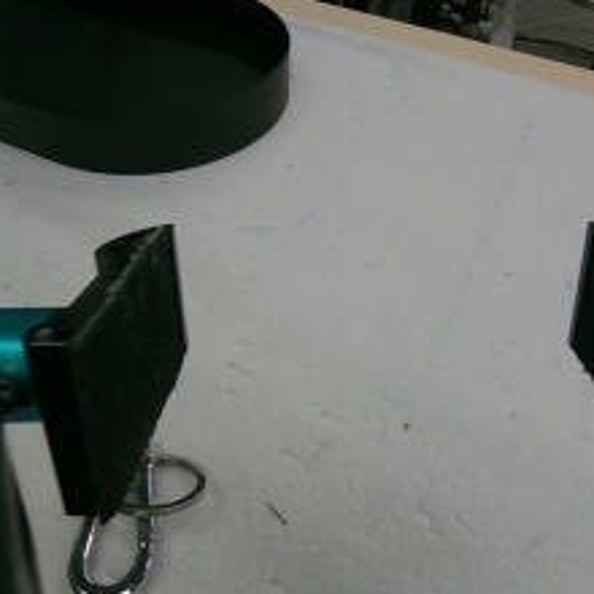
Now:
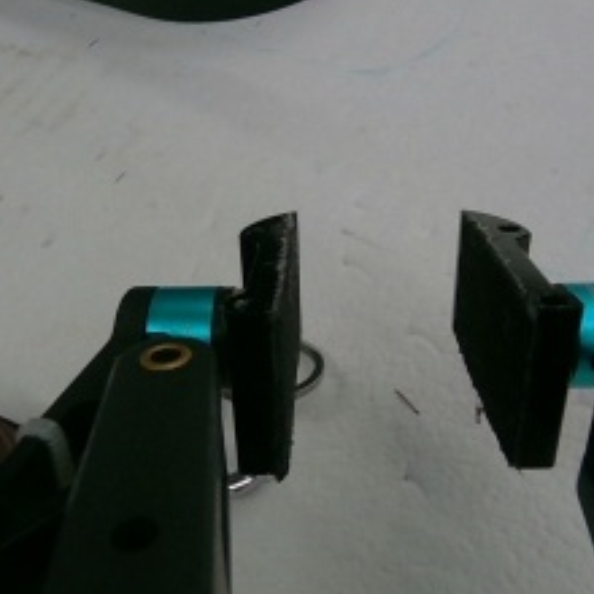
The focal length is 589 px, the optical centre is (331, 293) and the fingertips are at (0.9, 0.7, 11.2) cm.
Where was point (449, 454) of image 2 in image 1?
[311, 560]
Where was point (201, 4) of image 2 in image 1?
[113, 157]
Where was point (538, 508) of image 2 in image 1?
out of view
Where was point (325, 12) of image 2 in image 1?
[224, 176]
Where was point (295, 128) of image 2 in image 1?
[192, 272]
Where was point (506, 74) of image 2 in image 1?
[368, 240]
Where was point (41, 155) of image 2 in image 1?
out of view
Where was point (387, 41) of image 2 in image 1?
[274, 206]
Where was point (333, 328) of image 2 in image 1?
[216, 448]
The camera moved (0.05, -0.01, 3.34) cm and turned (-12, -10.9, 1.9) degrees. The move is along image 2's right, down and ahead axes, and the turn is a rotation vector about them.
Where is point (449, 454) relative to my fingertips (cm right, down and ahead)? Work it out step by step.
Match in image 1: (311, 560)
Lens distortion: small
Corrected for the turn = (311, 560) rotated by (12, 10.9, -1.9) degrees = (428, 423)
Shift in y = 423 − 454 = -31 px
Pixels from centre = 423 − 293 = 130 px
Depth = (focal length × move down − pixels from centre × move ahead) / shift = (589 × (-0.01) − 130 × 3.34) / (-31) = (-5.89 − 434.2) / (-31) = -440.09 / (-31) = 14.2 cm
Right of the camera = (x − centre x) × depth / focal length = (449 − 331) × 14.2 / 589 = 2.8 cm
Down from the camera = (y − centre y) × depth / focal length = (454 − 293) × 14.2 / 589 = 3.9 cm
From the fingertips = (right, down, depth) − fingertips = (2.8, 3.9, 14.2) − (0.9, 0.7, 11.2) = (1.9, 3.2, 3.0) cm
Would the fingertips close on that exact spot? no
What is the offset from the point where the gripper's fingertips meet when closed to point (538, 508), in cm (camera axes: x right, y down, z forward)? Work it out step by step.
Match in image 1: out of view, so can't triangulate
Estimated depth ≈ 13.5 cm
Right of the camera = (x − centre x) × depth / focal length = (538 − 331) × 13.5 / 589 = 4.7 cm
Down from the camera = (y − centre y) × depth / focal length = (508 − 293) × 13.5 / 589 = 4.9 cm
From the fingertips = (right, down, depth) − fingertips = (4.7, 4.9, 13.5) − (0.9, 0.7, 11.2) = (3.8, 4.2, 2.3) cm
Would the fingertips close on that exact spot? no
